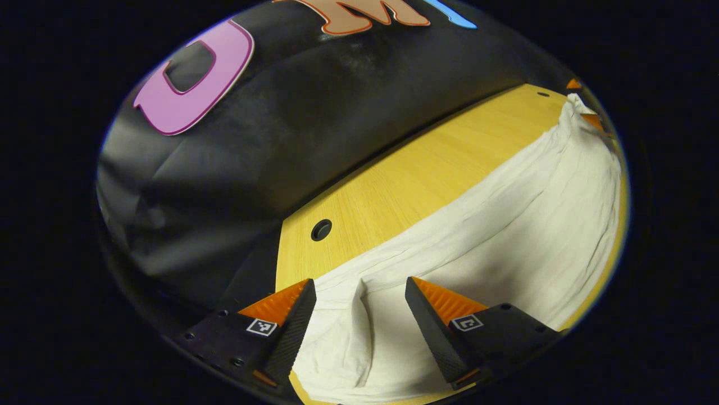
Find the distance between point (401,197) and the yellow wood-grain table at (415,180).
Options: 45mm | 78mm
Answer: 45mm
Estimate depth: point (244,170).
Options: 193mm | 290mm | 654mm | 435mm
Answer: 290mm
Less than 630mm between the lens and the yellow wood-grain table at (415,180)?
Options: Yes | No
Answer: Yes
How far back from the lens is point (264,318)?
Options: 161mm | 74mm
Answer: 74mm
